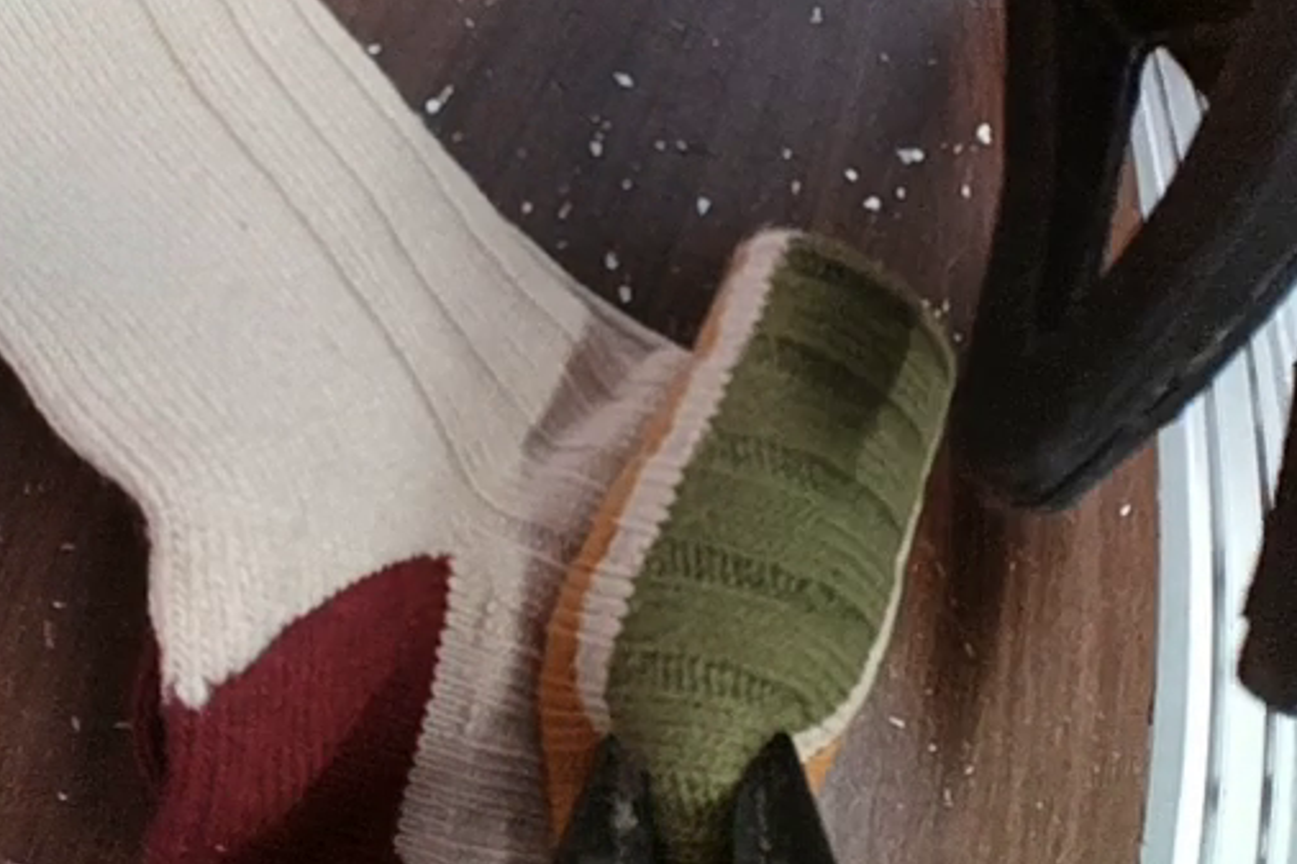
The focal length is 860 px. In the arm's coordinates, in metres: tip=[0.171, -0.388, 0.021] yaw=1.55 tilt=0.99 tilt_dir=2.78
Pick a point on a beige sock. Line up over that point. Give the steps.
Beige sock: at (175, 255)
Where the gripper would land: (693, 770)
Error right in the image ≈ -0.070 m
Error up in the image ≈ 0.057 m
Image right, in the arm's axes = (cos(yaw), sin(yaw)) = (cos(1.55), sin(1.55)) = (0.021, 1.000)
Image up, in the arm's axes = (-sin(yaw), cos(yaw)) = (-1.000, 0.021)
Move = error right · image right + error up · image up = -0.070 · (0.021, 1.000) + 0.057 · (-1.000, 0.021) = (-0.058, -0.069) m
Goal = tip + move = (0.171, -0.388) + (-0.058, -0.069) = (0.113, -0.457) m
Distance to move = √((-0.058)² + (-0.069)²) = 0.090 m
Lined up before the move (within 0.02 m)? 0.090 ≥ 0.02, so no
